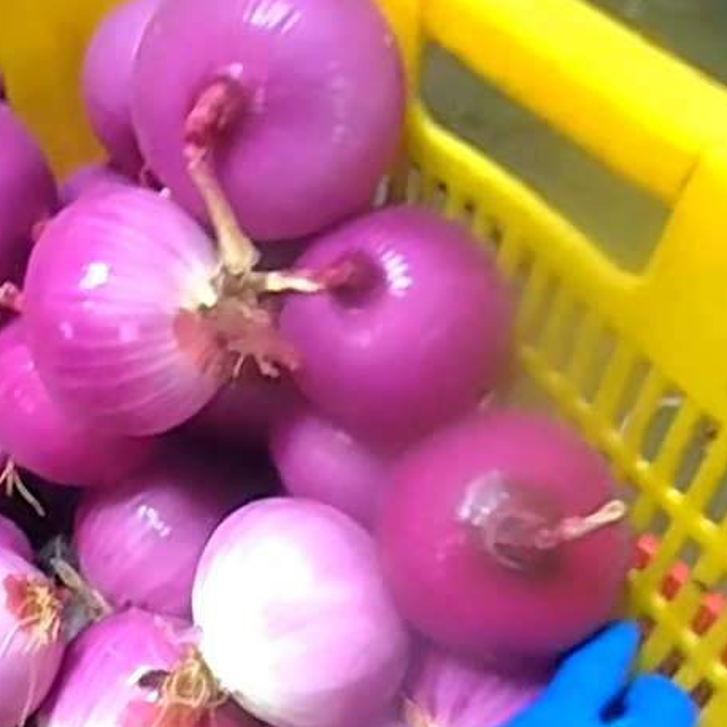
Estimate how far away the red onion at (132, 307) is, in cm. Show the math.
Opposite edges: (125, 185), (125, 435)
Actual size ≈ 8.3 cm
Size in the image = 435 − 185 = 250 px
Focal length ≈ 1080 px
Depth = focal length × actual size / size in the image = 1080 × 8.3 / 250 = 35.9 cm
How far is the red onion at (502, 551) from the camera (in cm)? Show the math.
Opposite edges: (374, 535), (632, 535)
Actual size ≈ 7.8 cm
Size in the image = 632 − 374 = 258 px
Depth = focal length × actual size / size in the image = 1080 × 7.8 / 258 = 32.7 cm
